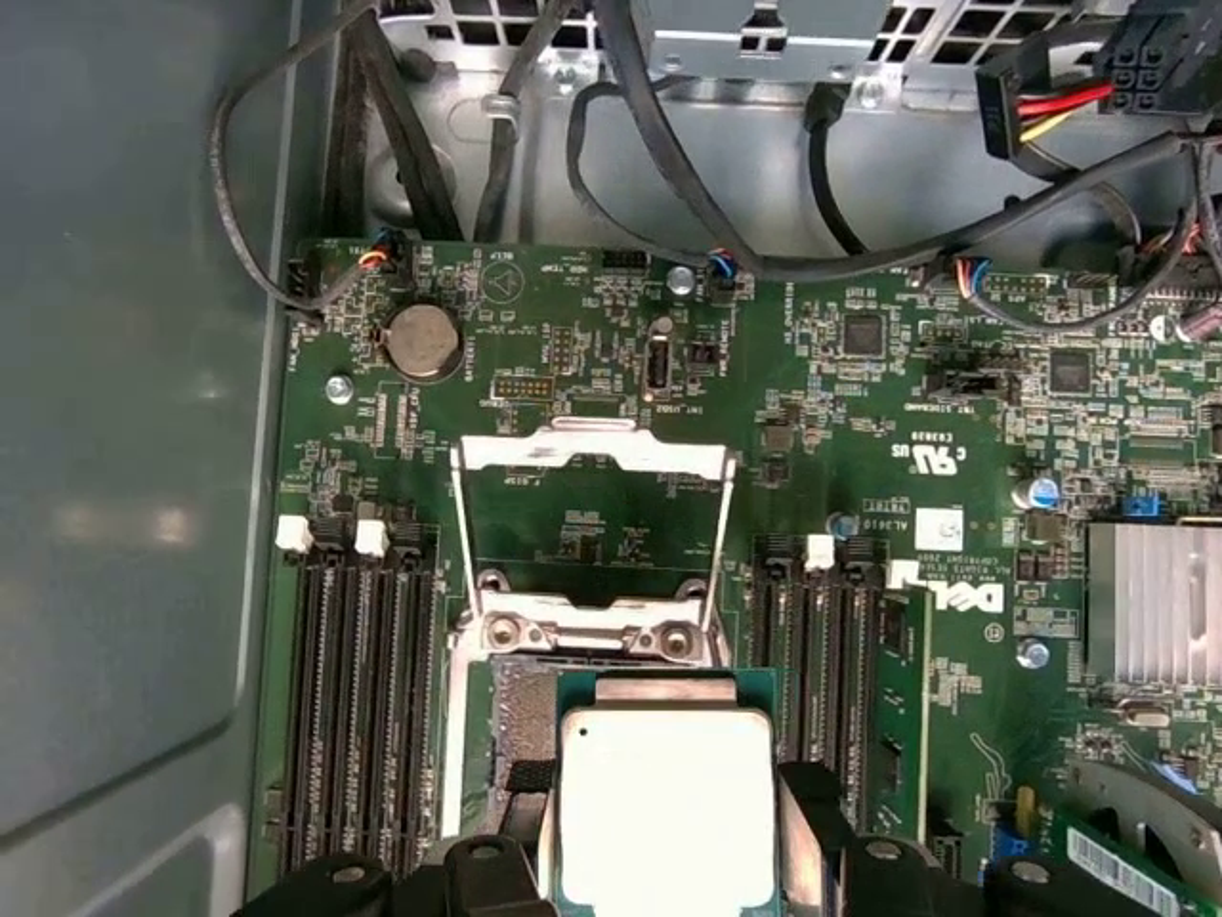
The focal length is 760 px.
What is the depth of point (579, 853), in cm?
14.3
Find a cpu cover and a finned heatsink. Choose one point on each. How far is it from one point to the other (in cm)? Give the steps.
Cpu cover: at (590, 449), depth: about 20.6 cm
Finned heatsink: at (1156, 602), depth: about 19.3 cm
Gap across the image: about 15.2 cm
Depth gap = 20.6 - 19.3 = 1.3 cm
Distance = sqrt(gap across the image^2 + depth gap^2) = sqrt(15.2^2 + 1.3^2) = 15.3 cm
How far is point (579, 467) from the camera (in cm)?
20.9
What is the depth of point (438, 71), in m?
0.234
